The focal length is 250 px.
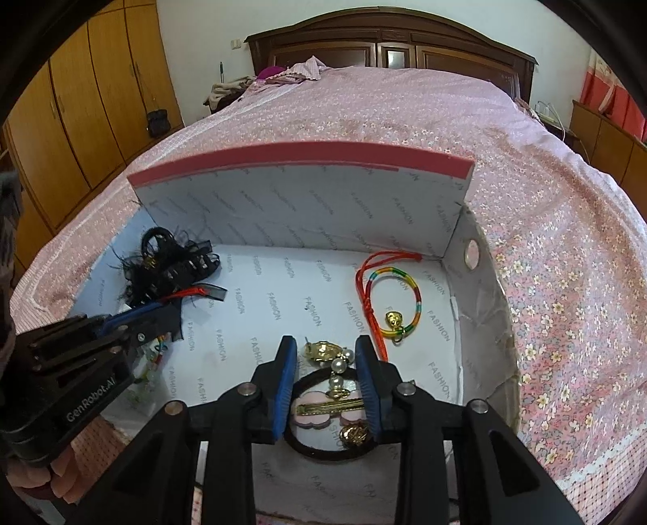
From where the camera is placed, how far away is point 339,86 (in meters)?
0.850

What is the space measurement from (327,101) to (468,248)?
737mm

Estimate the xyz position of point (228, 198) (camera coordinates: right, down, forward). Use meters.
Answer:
(-0.072, -0.061, 0.170)

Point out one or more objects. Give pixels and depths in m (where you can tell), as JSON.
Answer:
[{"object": "rainbow cord bracelet", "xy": [399, 298]}, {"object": "gold charm", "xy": [353, 434], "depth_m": 0.100}, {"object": "gold bar", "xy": [330, 408], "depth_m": 0.106}, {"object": "orange-red string", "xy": [369, 295]}, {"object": "black hair tie", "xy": [323, 444]}]

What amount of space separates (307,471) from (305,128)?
48.0cm

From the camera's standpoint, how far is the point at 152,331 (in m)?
0.125

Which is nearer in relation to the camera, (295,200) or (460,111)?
(295,200)

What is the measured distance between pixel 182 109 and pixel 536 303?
267.9cm

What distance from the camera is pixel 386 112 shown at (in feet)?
1.524

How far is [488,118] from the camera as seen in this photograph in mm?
479

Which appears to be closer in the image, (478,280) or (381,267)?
(478,280)

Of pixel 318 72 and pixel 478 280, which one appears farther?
pixel 318 72

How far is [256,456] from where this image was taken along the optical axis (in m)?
0.100

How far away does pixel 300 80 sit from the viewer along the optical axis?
0.978 meters

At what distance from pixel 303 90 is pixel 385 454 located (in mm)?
1207

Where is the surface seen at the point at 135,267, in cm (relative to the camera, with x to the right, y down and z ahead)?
(-14.2, -0.9, 14.7)

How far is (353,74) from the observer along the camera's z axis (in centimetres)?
96.1

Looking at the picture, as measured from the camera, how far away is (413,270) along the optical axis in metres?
0.166
